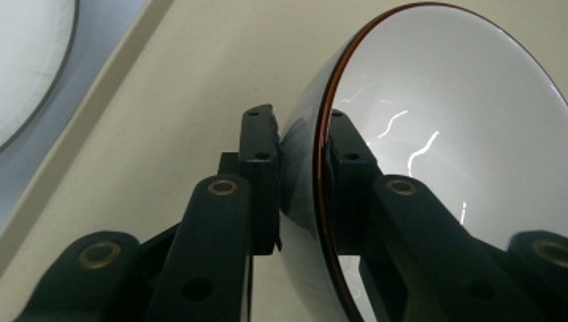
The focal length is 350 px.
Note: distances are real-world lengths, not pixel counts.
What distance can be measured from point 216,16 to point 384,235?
0.165 m

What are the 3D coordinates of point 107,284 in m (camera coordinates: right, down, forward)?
(-0.026, 0.018, 0.050)

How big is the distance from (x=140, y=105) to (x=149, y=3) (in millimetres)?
52

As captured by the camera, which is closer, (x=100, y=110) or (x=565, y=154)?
(x=565, y=154)

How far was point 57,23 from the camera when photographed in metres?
0.160

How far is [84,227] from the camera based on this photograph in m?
0.168

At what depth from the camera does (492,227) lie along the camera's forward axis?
151 millimetres

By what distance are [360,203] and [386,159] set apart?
0.237 ft

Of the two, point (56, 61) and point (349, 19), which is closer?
point (56, 61)

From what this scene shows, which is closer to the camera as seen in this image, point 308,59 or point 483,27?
point 483,27

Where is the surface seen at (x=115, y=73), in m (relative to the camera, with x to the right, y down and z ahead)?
(-0.085, -0.044, 0.169)

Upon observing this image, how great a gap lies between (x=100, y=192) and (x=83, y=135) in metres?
0.030

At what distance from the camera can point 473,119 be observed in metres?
0.126

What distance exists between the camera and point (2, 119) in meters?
0.155

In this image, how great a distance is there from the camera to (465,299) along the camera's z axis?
5.0cm

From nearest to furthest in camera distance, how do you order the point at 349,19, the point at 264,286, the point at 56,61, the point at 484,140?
the point at 484,140 < the point at 56,61 < the point at 264,286 < the point at 349,19

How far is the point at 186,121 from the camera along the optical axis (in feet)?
0.600

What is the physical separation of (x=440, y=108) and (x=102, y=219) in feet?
0.532

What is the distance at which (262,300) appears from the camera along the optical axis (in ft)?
0.606

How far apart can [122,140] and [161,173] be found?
26mm

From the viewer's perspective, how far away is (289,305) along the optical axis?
0.188 metres

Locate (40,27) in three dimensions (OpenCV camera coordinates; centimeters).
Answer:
(-12.2, -6.7, 16.4)

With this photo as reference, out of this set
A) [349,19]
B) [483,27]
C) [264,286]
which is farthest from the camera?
[349,19]
